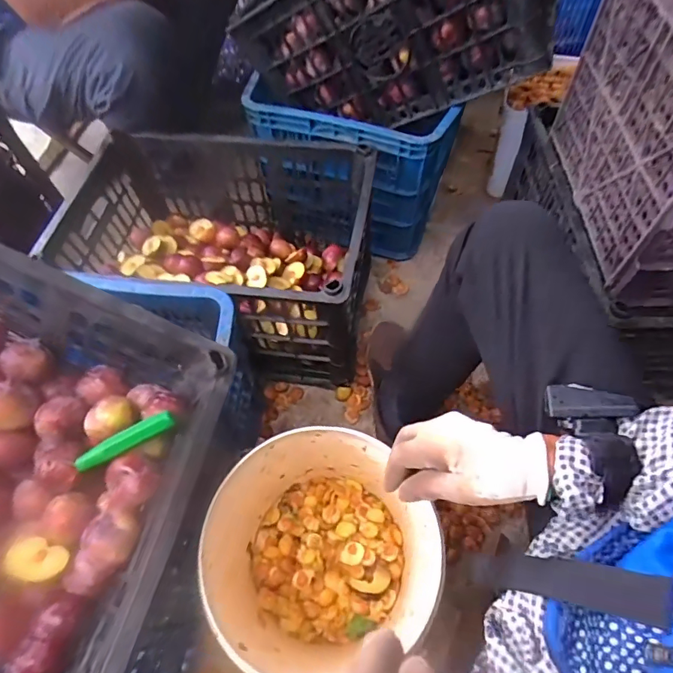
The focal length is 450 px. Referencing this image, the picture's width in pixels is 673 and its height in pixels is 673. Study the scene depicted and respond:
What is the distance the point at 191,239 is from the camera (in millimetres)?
930

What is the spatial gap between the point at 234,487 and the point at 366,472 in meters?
0.207

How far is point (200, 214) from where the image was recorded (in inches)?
37.74

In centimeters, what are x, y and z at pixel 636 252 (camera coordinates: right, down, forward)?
(36.5, -10.2, 55.0)

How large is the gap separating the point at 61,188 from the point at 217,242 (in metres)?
0.574

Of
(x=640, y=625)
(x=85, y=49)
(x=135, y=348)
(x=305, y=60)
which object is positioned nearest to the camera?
(x=640, y=625)

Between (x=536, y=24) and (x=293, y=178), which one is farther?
(x=293, y=178)

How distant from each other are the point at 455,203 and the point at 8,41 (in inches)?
35.90

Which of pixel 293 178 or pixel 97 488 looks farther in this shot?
pixel 293 178

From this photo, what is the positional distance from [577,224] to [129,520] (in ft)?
2.368

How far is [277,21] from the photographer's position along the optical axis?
749 mm

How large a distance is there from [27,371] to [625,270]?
72.6cm

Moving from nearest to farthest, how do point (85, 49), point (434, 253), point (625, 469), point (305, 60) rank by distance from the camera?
point (625, 469) < point (85, 49) < point (305, 60) < point (434, 253)

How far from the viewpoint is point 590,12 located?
49.39 inches

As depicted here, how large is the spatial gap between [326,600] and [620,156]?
28.22 inches

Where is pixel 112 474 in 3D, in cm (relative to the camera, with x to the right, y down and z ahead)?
(-23.5, 14.4, 47.2)

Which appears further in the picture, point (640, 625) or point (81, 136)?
point (81, 136)

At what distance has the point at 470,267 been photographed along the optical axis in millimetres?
483

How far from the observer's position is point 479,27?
70.0 centimetres

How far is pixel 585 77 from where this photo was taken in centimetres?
68.1

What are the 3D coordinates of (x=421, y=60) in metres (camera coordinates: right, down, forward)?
(0.146, -0.472, 0.773)

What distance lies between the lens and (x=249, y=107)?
80.8 centimetres

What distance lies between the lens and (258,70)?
85.6cm
